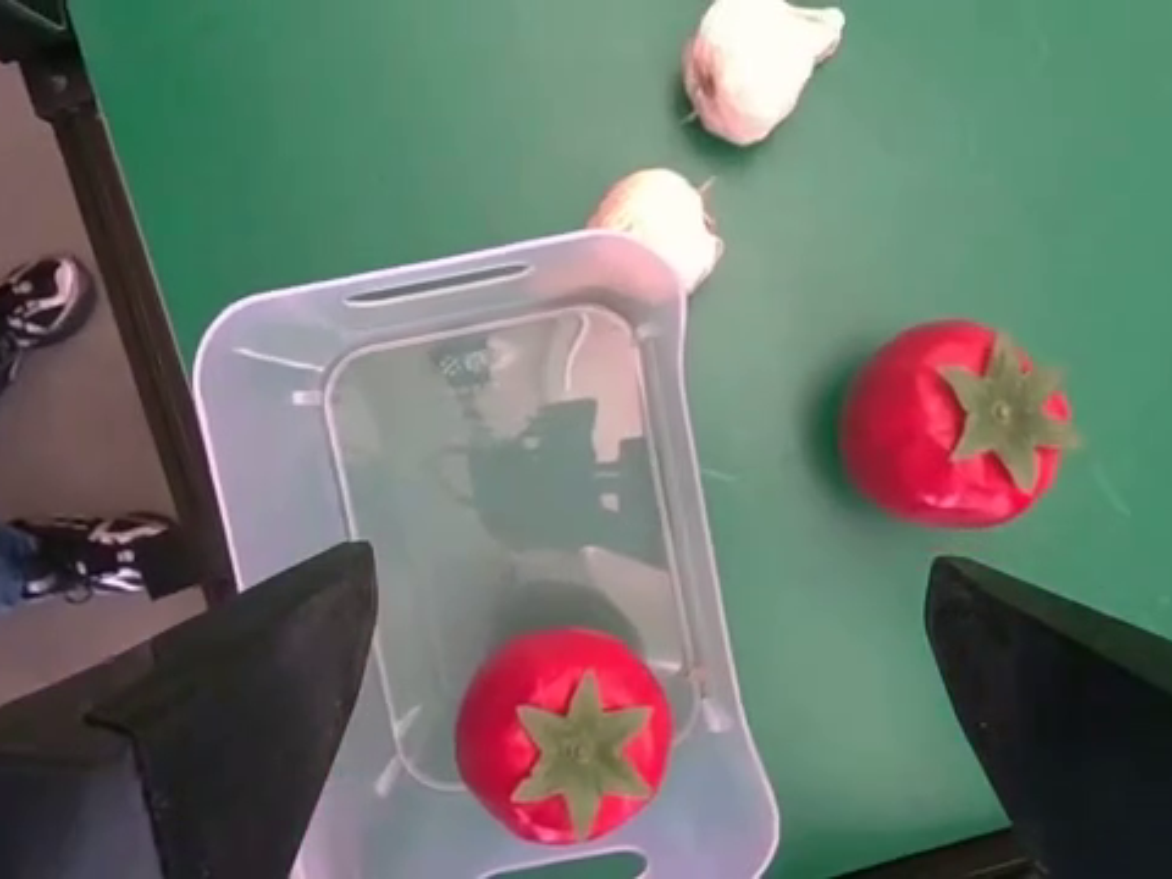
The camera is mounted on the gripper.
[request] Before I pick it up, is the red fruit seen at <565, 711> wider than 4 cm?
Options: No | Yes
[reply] Yes
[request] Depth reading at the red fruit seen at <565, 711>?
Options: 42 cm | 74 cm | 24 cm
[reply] 24 cm
